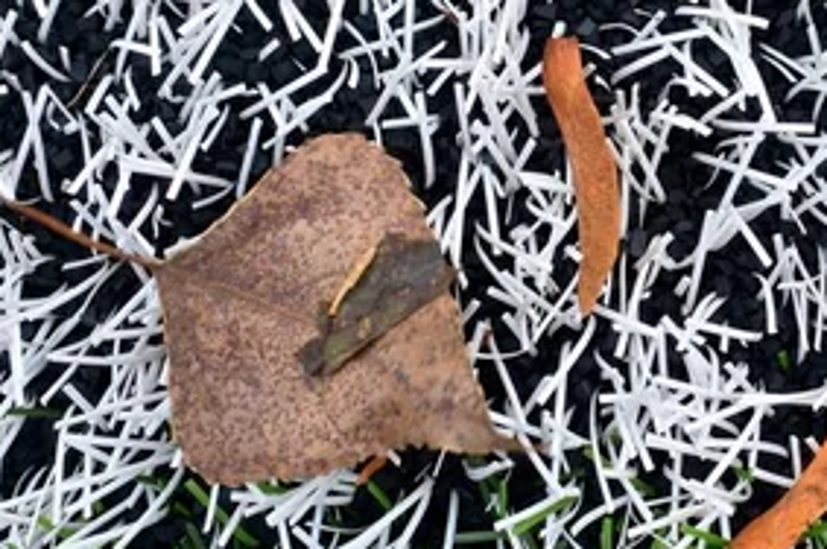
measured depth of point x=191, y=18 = 35 cm
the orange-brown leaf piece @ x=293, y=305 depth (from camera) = 35 cm
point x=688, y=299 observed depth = 35 cm
